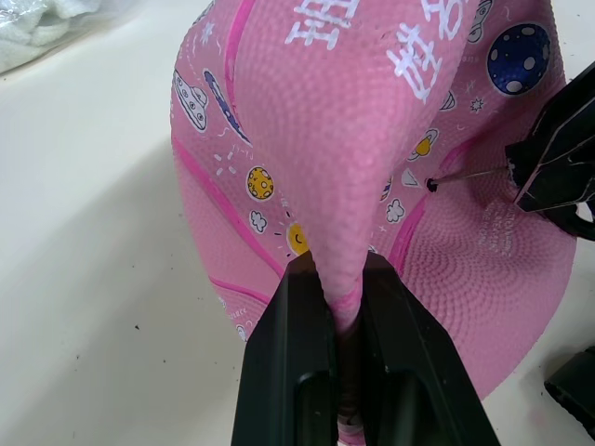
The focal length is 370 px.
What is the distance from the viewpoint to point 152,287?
21.8cm

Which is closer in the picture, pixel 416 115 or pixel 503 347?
pixel 416 115

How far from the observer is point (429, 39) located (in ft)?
0.22

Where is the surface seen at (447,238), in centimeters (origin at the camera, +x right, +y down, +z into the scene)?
(5.6, 0.6, 13.7)

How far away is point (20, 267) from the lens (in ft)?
0.77

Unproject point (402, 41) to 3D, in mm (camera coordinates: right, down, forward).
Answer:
(18, -32, 65)

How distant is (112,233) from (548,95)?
247mm

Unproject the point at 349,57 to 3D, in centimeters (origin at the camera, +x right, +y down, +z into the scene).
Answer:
(0.9, -2.9, 6.4)

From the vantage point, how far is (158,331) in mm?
206

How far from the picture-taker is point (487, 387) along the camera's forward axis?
0.357 ft

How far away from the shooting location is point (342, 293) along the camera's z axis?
0.216 feet

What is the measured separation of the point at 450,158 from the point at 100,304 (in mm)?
209

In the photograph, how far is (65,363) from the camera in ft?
0.67

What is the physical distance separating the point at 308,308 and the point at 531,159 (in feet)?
0.34

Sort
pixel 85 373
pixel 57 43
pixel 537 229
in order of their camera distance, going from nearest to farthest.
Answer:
pixel 537 229, pixel 85 373, pixel 57 43

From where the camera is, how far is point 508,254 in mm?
134

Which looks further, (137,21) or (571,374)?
(137,21)

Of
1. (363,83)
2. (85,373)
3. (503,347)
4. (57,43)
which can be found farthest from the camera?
(57,43)

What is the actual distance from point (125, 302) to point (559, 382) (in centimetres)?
23.4

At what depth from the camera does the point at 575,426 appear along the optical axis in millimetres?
166

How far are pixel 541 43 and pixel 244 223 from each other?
0.13 meters

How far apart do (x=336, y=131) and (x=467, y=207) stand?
0.10 m

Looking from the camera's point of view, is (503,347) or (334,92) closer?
(334,92)
